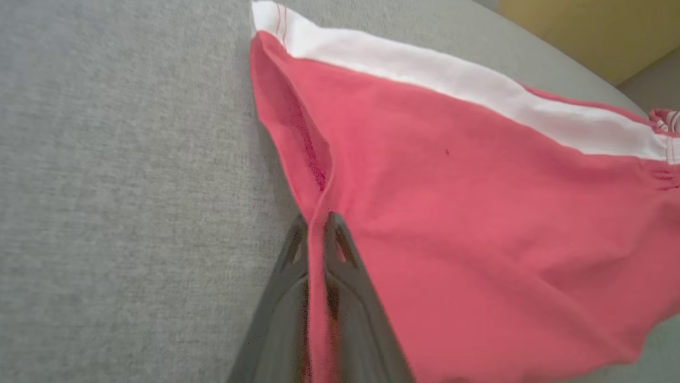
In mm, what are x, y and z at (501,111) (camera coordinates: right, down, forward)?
(92, -45, 184)

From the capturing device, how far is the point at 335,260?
0.083 meters

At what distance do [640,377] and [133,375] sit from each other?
26.9cm

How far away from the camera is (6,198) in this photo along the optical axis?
7.8 centimetres

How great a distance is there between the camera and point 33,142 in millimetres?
87

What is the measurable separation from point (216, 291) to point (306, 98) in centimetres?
8.1

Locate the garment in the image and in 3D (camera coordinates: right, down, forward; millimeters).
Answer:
[484, 207], at (68, 7, 151)

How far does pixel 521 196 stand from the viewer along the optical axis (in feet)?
0.543

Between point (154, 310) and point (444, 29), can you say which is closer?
point (154, 310)

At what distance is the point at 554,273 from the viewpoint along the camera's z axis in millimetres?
141

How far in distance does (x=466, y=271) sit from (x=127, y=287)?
120 millimetres

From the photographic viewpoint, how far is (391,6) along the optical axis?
0.737ft

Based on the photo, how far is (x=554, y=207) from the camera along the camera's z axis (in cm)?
16.8

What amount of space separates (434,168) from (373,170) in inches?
1.45

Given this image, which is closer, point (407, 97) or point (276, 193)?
point (276, 193)

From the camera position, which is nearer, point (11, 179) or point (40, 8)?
point (11, 179)

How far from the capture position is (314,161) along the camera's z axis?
0.408 feet

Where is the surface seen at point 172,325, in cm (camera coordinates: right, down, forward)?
(-4.9, 3.9, 8.7)
